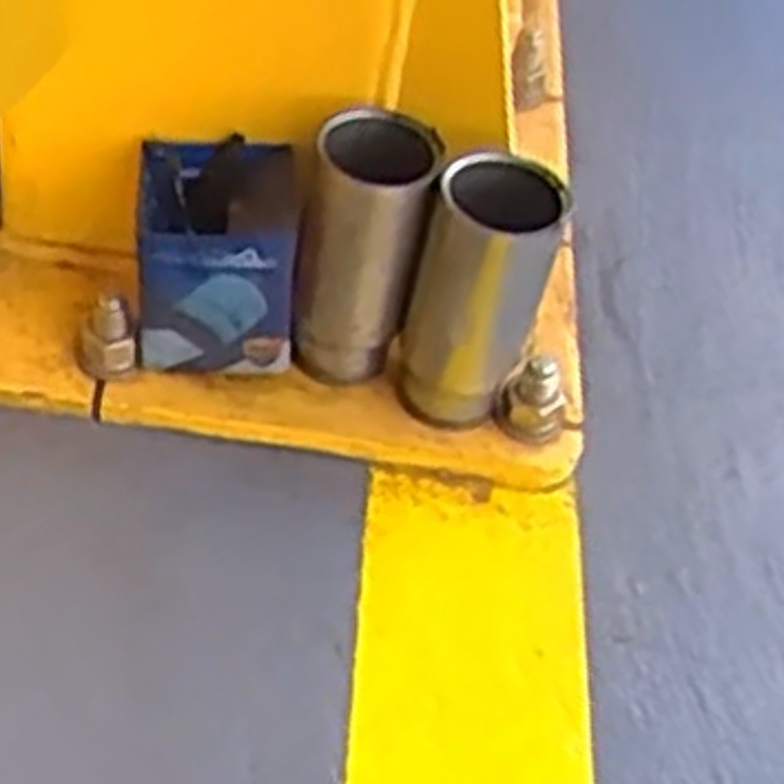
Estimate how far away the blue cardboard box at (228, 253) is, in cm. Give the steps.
Edge pixels: (233, 135), (233, 373)
Physical size ≈ 11.8 cm
Apparent size = 373 − 135 = 238 px
Focal length ≈ 1480 px
Depth = focal length × physical size ÷ apparent size = 1480 × 11.8 ÷ 238 = 73.4 cm
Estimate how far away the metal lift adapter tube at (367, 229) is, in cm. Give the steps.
Edge pixels: (388, 111), (318, 380)
Physical size ≈ 13.5 cm
Apparent size = √((388 − 318)² + (380 − 111)²) = 278 px
Depth = focal length × physical size ÷ apparent size = 1480 × 13.5 ÷ 278 = 71.9 cm
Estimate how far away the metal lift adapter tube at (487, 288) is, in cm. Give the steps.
Edge pixels: (511, 153), (443, 425)
Physical size ≈ 13.3 cm
Apparent size = √((511 − 443)² + (425 − 153)²) = 280 px
Depth = focal length × physical size ÷ apparent size = 1480 × 13.3 ÷ 280 = 70.3 cm
